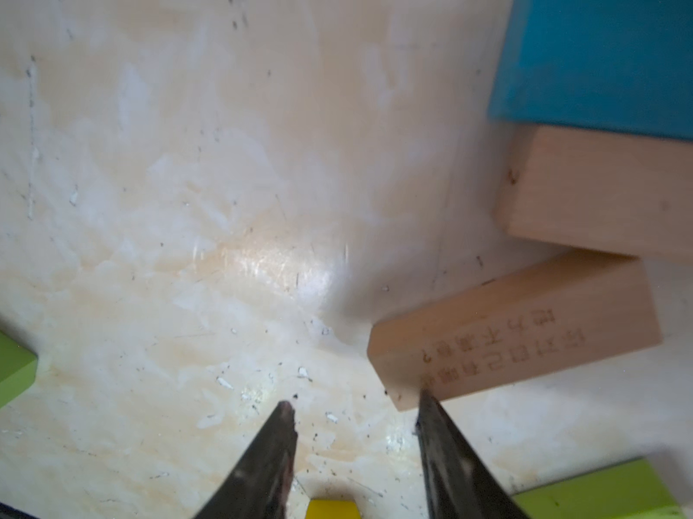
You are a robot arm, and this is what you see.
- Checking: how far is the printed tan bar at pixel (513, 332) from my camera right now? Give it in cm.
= 8.0
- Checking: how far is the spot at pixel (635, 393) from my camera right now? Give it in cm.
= 9.4
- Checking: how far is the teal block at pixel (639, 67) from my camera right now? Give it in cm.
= 5.3
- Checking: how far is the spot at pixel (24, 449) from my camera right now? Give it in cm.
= 19.4
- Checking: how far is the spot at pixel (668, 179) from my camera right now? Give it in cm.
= 6.1
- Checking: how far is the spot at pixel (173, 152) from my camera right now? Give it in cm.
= 9.8
